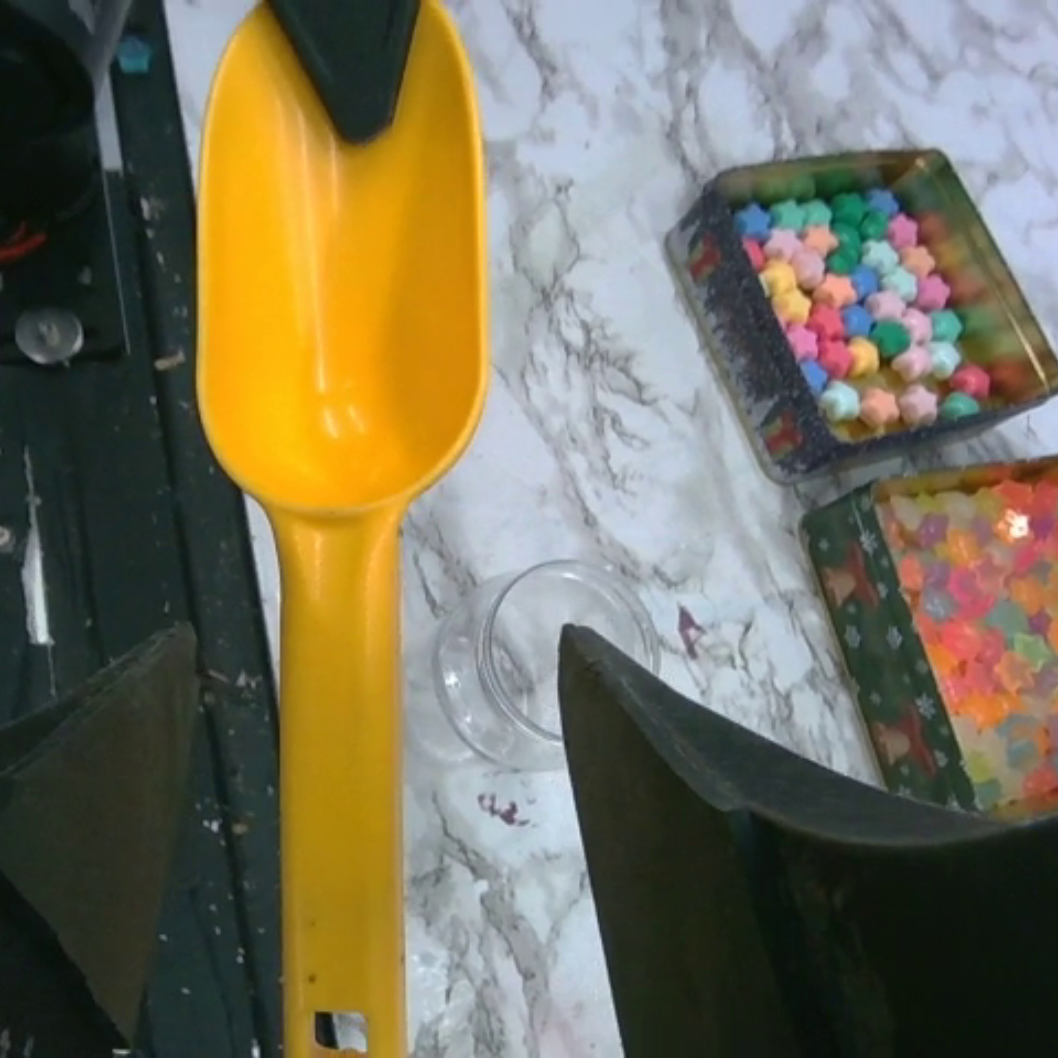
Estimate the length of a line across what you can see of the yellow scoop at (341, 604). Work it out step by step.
Actual size ≈ 17.6 cm
Edges: (341, 142), (341, 1010)
Apparent size = 1010 − 142 = 868 px
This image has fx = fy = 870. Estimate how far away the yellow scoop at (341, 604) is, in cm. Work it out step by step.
Depth = focal length × actual size ÷ apparent size = 870 × 17.6 ÷ 868 = 17.6 cm
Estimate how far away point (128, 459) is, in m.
0.404
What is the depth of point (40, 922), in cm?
8.7
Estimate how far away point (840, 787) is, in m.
0.082
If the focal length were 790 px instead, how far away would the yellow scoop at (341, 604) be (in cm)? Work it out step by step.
Depth = focal length × actual size ÷ apparent size = 790 × 17.6 ÷ 868 = 16.0 cm
